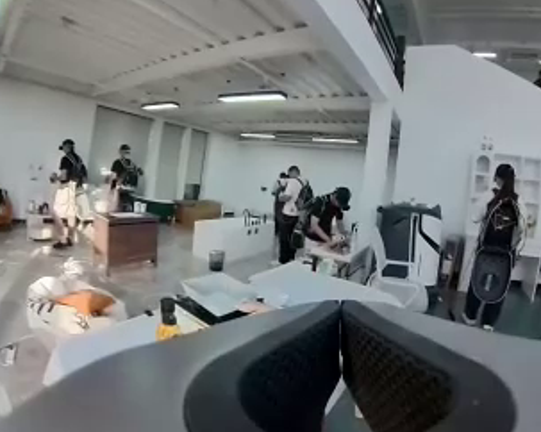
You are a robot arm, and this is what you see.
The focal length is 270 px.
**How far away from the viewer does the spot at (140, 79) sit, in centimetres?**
That's 380.0 cm.

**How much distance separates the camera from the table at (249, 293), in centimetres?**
Depth: 89.6 cm.

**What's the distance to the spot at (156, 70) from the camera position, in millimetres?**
About 3508 mm.

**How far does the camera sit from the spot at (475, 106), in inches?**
Depth: 116.8 in.

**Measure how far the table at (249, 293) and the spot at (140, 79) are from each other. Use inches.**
I get 165.3 in.

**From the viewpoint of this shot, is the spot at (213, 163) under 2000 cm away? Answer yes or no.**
yes

